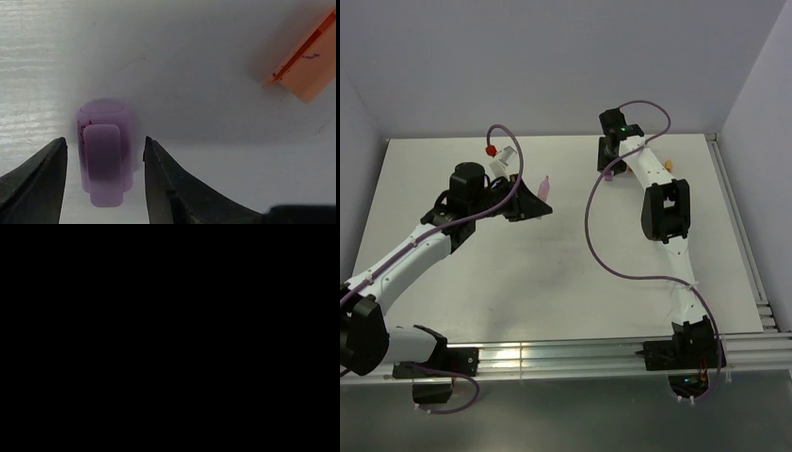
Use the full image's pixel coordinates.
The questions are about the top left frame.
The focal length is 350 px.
What's the camera's distance to the purple cap at 106,160? (in centimeters) Leave out the unit.
14.0
